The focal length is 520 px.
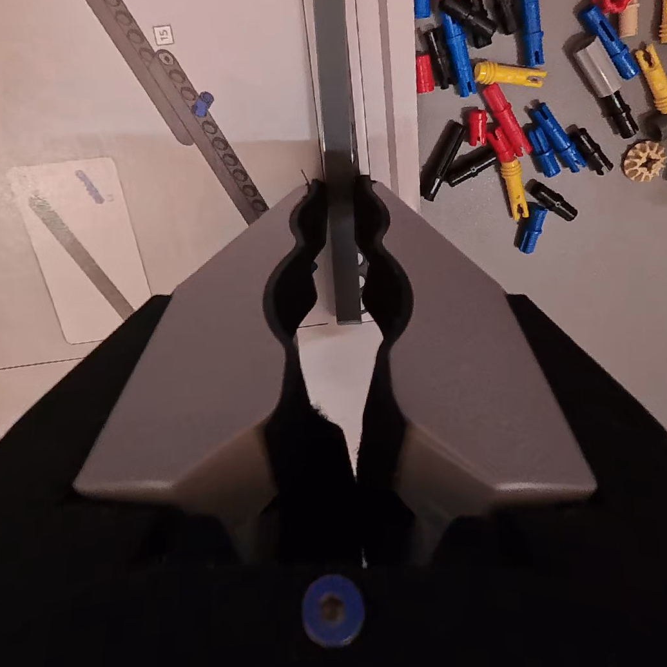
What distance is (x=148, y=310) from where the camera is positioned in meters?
0.094

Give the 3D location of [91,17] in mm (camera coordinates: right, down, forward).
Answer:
(-61, -81, 120)

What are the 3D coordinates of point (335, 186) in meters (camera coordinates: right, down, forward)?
(0.001, -0.044, 0.144)

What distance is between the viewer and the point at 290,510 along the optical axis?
194mm

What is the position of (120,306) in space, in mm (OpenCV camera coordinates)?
(-66, -11, 163)

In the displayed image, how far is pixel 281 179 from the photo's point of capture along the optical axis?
0.479 ft

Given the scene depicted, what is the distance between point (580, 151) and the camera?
148mm

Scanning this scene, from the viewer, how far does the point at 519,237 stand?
0.541ft

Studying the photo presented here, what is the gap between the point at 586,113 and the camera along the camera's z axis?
145mm

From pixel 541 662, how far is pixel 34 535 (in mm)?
55

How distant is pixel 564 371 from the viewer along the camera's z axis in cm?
8.2

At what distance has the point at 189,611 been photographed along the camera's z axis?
0.180 feet

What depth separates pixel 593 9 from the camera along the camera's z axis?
12.6cm
